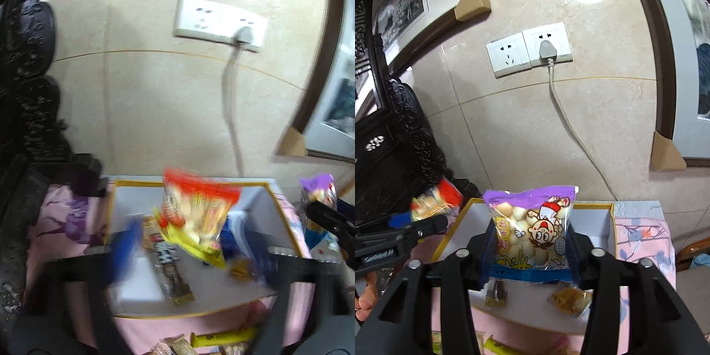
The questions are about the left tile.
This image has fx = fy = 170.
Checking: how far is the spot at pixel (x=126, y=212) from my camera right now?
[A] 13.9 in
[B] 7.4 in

[A]

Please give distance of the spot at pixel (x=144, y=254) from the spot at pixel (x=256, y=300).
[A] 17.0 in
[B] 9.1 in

[B]

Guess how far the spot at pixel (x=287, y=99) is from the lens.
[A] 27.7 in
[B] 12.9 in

[B]

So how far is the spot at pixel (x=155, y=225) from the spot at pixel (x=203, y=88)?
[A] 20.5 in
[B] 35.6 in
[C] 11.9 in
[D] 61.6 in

[C]

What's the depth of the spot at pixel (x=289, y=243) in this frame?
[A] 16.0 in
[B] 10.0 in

[B]

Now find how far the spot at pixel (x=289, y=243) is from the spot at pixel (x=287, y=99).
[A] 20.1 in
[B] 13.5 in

[B]

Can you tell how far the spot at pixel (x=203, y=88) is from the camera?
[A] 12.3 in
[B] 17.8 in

[A]

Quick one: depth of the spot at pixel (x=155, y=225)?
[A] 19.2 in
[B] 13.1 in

[B]

